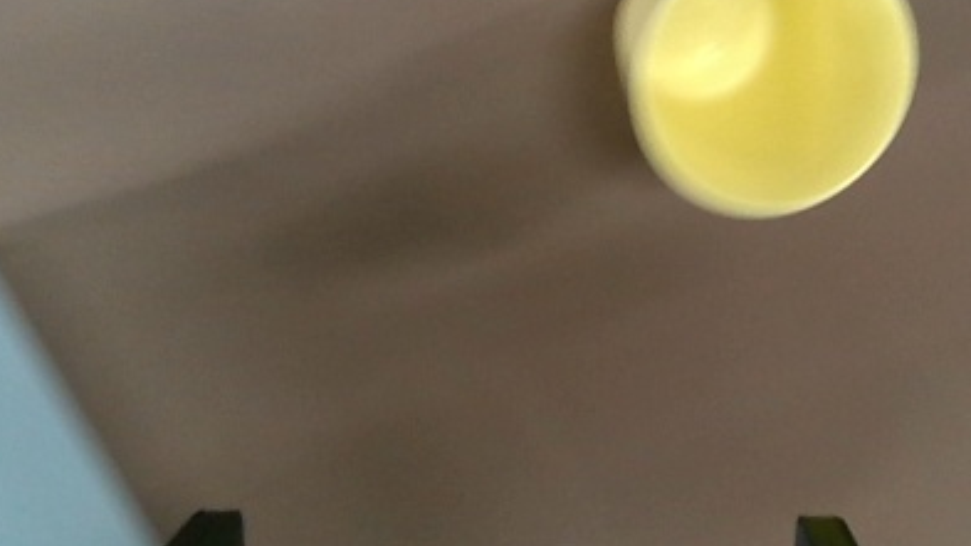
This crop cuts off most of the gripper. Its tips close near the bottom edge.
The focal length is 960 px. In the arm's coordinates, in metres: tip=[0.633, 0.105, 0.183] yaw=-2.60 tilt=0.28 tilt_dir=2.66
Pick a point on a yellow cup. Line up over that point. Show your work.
Yellow cup: at (764, 48)
Where the gripper would land: (476, 185)
Offset right in the image ≈ 0.103 m
Offset up in the image ≈ 0.043 m
Image right, in the arm's axes = (cos(yaw), sin(yaw)) = (cos(-2.60), sin(-2.60)) = (-0.857, -0.516)
Image up, in the arm's axes = (-sin(yaw), cos(yaw)) = (0.516, -0.857)
Move = offset right × image right + offset up × image up = 0.103 × (-0.857, -0.516) + 0.043 × (0.516, -0.857) = (-0.066, -0.090) m
Goal = tip + move = (0.633, 0.105) + (-0.066, -0.090) = (0.567, 0.015) m
Distance to move = √((-0.066)² + (-0.090)²) = 0.112 m
Lined up to begin with (within 0.02 m)? 0.112 ≥ 0.02, so no
